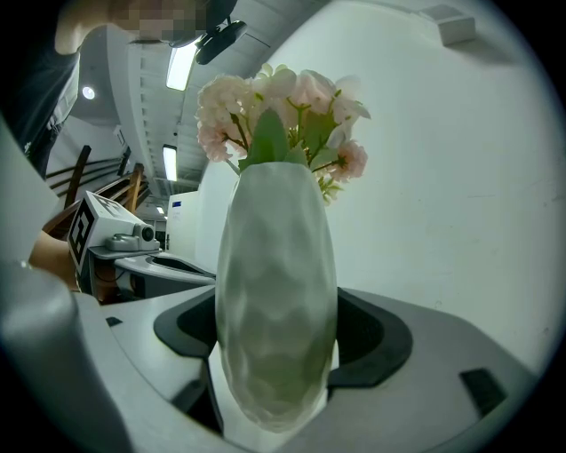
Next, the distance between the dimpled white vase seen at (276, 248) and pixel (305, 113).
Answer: about 9.3 centimeters
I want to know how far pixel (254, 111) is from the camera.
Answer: about 7.7 centimeters
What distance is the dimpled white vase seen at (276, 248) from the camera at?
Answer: about 6.8 centimeters
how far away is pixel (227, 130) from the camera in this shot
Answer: about 8.7 centimeters
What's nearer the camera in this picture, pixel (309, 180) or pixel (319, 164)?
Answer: pixel (309, 180)
